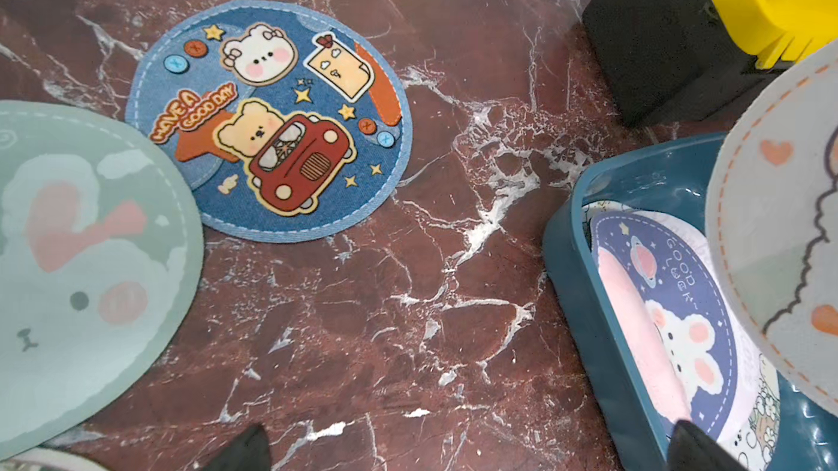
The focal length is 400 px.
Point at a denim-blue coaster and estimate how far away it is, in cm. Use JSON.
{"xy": [267, 120], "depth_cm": 28.1}
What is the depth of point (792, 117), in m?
0.17
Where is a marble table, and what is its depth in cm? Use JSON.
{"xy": [392, 288], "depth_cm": 27.6}
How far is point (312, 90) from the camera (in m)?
0.30
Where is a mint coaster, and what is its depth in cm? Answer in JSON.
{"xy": [30, 282], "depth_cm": 20.6}
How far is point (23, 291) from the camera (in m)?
0.20
